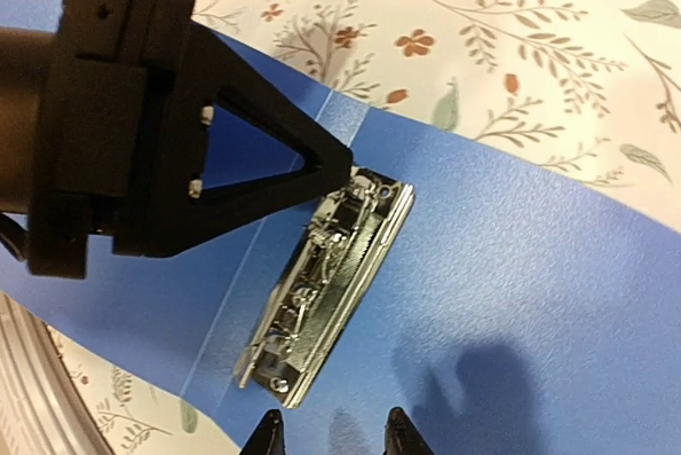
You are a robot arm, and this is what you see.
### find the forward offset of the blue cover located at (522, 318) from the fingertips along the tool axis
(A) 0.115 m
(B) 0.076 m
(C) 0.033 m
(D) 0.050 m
(C) 0.033 m

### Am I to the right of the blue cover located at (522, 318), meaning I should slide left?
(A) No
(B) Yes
(A) No

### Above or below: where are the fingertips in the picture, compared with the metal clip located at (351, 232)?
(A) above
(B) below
(B) below

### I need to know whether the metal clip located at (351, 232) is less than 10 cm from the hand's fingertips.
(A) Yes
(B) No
(A) Yes

